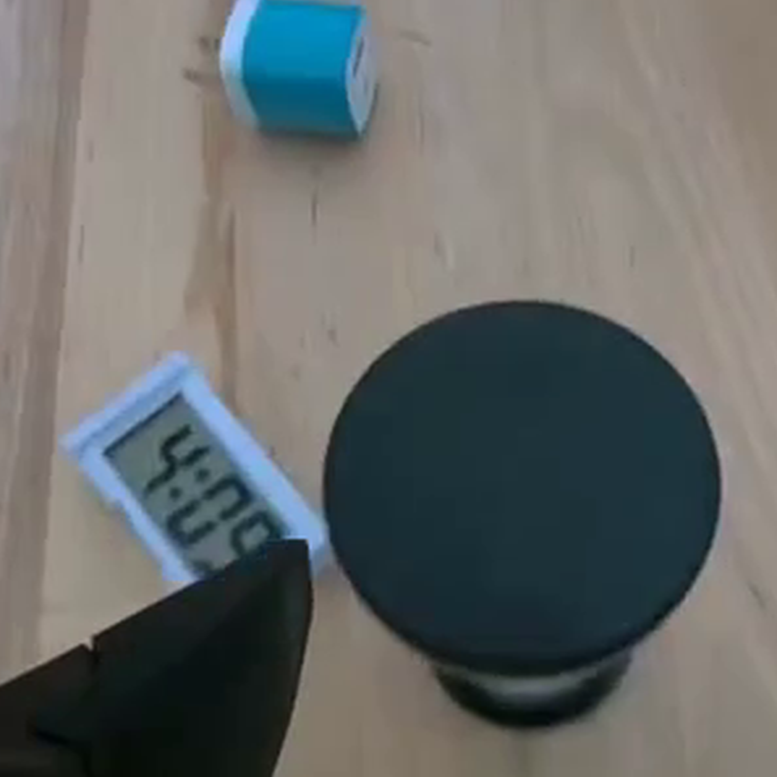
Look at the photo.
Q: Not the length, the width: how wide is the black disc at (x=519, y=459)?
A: Around 5.0 cm, I'd say.
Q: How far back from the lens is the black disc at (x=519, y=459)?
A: Close to 11.0 cm.
